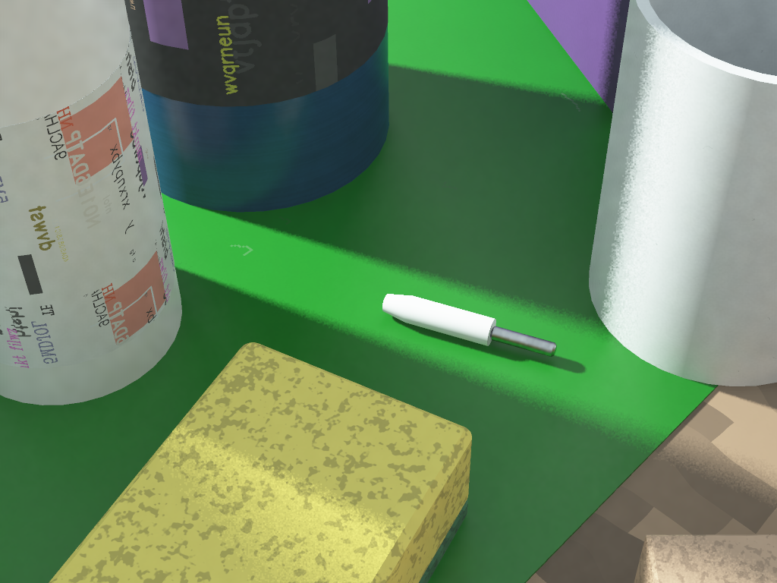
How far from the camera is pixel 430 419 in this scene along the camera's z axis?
27.7 cm

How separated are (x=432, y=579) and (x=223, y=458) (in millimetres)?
58

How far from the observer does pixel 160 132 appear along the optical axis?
361 mm

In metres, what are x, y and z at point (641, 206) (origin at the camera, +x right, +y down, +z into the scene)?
(0.062, -0.021, 0.302)

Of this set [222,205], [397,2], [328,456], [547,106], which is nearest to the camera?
[328,456]

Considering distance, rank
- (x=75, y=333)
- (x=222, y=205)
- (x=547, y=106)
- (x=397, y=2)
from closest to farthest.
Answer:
1. (x=75, y=333)
2. (x=222, y=205)
3. (x=547, y=106)
4. (x=397, y=2)

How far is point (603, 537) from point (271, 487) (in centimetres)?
8.4

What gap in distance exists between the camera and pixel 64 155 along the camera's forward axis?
27.0 cm

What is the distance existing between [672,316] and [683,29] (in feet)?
0.248

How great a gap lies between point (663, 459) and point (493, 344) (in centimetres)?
5.6

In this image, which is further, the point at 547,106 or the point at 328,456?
the point at 547,106

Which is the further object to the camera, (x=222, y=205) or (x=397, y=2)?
(x=397, y=2)

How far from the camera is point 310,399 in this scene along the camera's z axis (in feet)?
0.923

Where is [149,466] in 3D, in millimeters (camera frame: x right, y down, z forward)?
(-52, 38, 269)

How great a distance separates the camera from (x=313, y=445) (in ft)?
0.893

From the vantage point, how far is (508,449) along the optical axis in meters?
0.311

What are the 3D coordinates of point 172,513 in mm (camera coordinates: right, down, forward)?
(-46, 47, 260)

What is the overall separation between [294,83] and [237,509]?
0.442 ft

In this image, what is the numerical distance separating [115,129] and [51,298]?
0.046m

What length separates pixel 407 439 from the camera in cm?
27.3

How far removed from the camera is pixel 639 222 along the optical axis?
306mm

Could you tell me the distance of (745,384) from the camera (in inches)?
12.77
